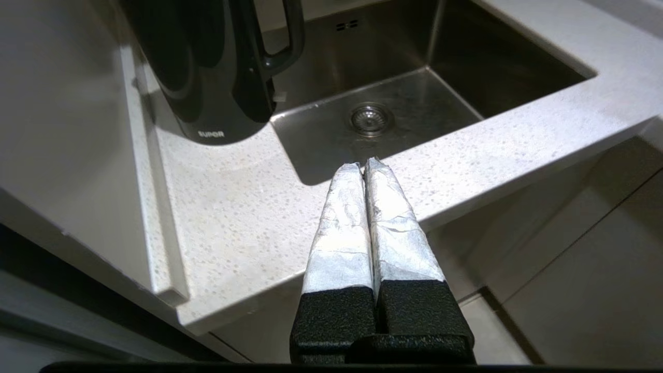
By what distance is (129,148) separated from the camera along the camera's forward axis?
1.311ft

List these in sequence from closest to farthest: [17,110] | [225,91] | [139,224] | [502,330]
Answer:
[17,110], [139,224], [225,91], [502,330]

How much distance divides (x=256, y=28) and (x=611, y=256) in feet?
2.43

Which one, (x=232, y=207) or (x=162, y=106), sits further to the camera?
(x=162, y=106)

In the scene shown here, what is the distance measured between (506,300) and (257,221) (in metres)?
0.93

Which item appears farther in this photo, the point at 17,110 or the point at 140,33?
the point at 140,33

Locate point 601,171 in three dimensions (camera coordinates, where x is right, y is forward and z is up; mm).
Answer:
(472, 590, 34)

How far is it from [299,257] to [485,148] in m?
0.28

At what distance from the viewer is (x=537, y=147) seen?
0.44 m

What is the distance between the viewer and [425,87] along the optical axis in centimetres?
85.8

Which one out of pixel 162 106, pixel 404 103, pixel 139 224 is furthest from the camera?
pixel 404 103

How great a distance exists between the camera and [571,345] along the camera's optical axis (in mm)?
839

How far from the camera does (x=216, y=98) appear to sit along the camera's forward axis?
404mm

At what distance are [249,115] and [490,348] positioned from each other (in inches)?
42.65

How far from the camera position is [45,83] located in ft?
0.89

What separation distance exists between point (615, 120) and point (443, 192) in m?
0.28

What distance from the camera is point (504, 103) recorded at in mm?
714

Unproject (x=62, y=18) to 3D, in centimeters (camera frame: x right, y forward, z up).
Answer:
(-28.9, 35.9, 18.4)

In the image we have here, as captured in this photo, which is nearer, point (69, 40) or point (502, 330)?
point (69, 40)

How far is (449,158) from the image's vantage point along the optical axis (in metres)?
0.43

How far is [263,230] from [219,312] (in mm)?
95

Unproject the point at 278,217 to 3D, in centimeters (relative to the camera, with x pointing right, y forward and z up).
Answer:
(-6.2, 38.6, -3.0)

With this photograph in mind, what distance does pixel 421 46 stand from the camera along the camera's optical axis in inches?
33.28
